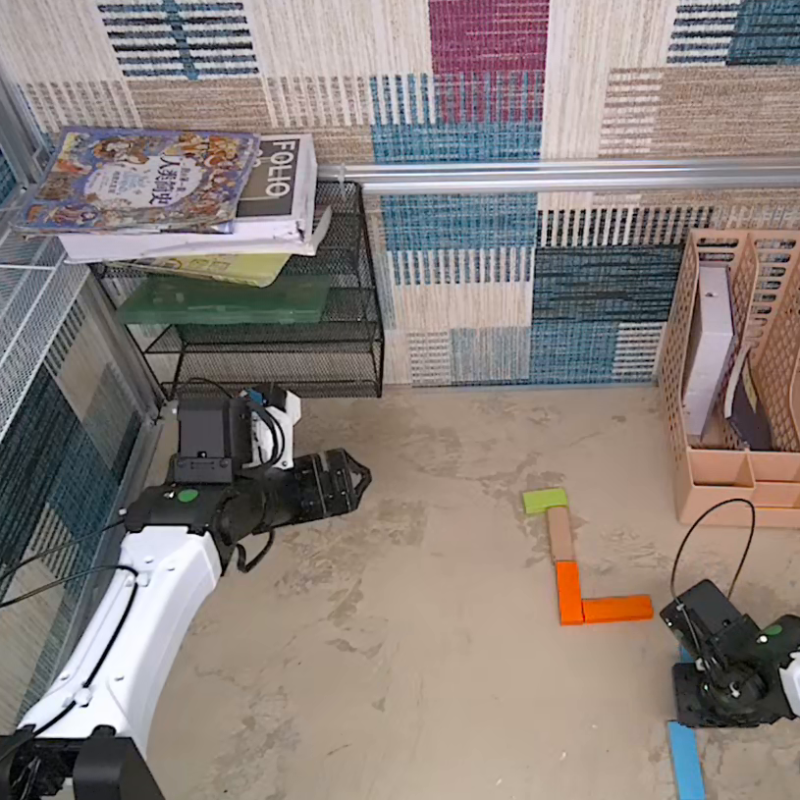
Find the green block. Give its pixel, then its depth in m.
(536, 502), 1.074 m
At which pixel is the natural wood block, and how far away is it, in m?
(558, 516), 1.057 m
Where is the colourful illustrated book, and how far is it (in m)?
(89, 178), 0.836 m
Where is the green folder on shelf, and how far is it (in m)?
(177, 298), 0.995 m
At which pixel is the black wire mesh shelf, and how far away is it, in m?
(303, 320), 0.961 m
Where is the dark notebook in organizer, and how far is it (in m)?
(756, 426), 1.125 m
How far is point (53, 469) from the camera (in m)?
0.997
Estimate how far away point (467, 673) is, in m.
0.935
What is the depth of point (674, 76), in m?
0.882
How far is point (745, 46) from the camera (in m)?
0.856
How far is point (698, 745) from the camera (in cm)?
86.6
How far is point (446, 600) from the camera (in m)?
0.988
